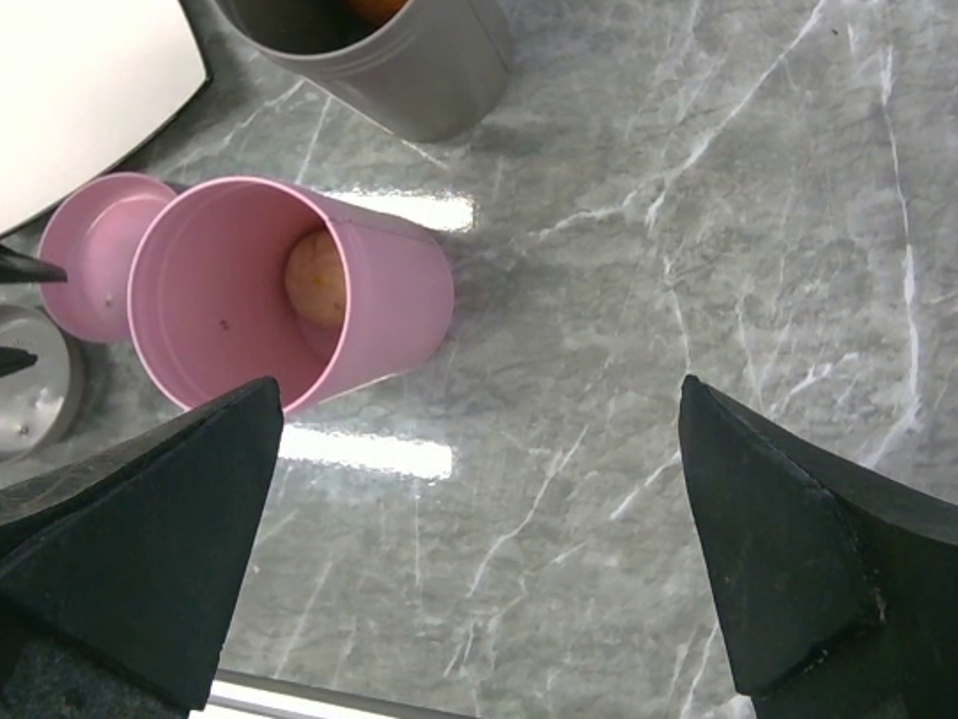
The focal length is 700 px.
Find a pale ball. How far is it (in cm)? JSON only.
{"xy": [317, 278], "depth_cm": 41.1}
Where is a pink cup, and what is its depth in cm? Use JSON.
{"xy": [275, 303], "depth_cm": 41.1}
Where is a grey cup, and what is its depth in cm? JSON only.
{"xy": [355, 11], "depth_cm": 39.4}
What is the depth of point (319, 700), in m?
0.457
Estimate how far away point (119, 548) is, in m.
0.088
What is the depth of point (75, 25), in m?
0.465
